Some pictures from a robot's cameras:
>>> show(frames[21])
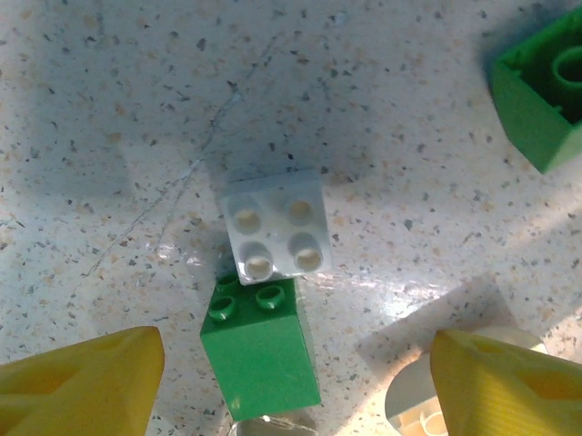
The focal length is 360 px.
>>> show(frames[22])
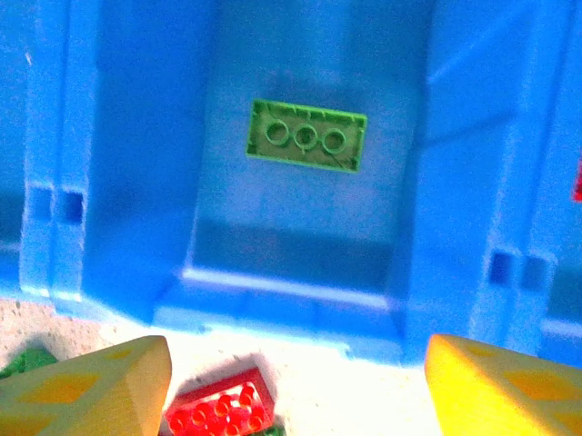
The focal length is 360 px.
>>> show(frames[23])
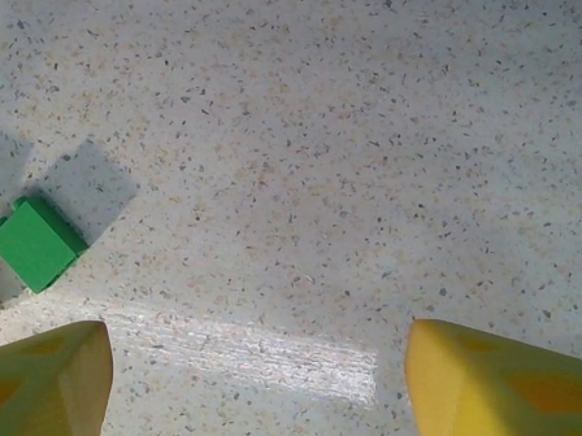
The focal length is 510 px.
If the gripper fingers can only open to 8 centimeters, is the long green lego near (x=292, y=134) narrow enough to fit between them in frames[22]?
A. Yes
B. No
A.
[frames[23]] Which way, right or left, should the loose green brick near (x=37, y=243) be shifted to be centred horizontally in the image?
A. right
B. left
A.
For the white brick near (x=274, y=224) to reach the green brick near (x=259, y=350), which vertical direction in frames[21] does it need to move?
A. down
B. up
A.
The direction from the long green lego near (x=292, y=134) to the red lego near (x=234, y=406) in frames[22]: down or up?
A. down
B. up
A.
